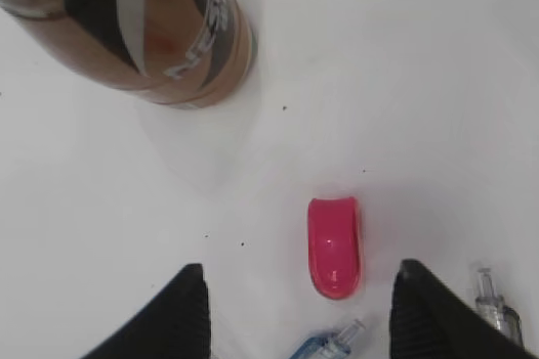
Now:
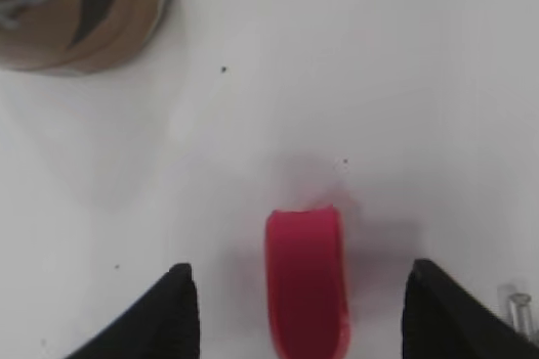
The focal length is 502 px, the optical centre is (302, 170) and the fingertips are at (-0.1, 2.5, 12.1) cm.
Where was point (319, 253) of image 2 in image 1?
[342, 229]
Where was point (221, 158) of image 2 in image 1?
[280, 163]
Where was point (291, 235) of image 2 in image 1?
[324, 216]
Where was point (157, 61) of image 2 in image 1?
[242, 101]
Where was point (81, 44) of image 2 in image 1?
[203, 90]
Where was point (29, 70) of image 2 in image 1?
[166, 103]
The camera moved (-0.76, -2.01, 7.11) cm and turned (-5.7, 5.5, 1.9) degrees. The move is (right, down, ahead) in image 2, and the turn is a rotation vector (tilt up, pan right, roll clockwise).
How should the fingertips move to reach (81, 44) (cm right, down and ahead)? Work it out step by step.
Match in image 1: (203, 90)
Lens distortion: small
Corrected for the turn = (203, 90) rotated by (5.7, -5.5, -1.9) degrees = (145, 39)
Parallax in x = 145 − 81 = 64 px
Pixels from centre = 145 − 302 = -157 px
Depth = (focal length × move right − pixels from centre × move ahead) ÷ parallax = (502 × (-0.76) − (-157) × 7.11) ÷ 64 = (-381.52 − (-1116.27)) ÷ 64 = 734.75 ÷ 64 = 11.5 cm
Right of the camera = (x − centre x) × depth ÷ focal length = (81 − 302) × 11.5 ÷ 502 = -5.1 cm
Down from the camera = (y − centre y) × depth ÷ focal length = (44 − 170) × 11.5 ÷ 502 = -2.9 cm
From the fingertips = (right, down, depth) − fingertips = (-5.1, -2.9, 11.5) − (-0.1, 2.5, 12.1) = (-5.0, -5.4, -0.6) cm
Between the fingers? no
